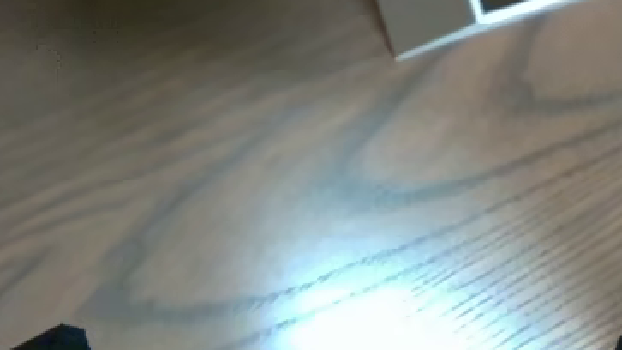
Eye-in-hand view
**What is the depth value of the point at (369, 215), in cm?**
26.0 cm

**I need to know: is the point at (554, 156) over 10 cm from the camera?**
yep

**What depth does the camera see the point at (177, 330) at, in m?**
0.256 m

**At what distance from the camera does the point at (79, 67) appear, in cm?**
24.1 cm

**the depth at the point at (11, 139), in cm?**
24.1 cm

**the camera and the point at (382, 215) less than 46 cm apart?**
yep

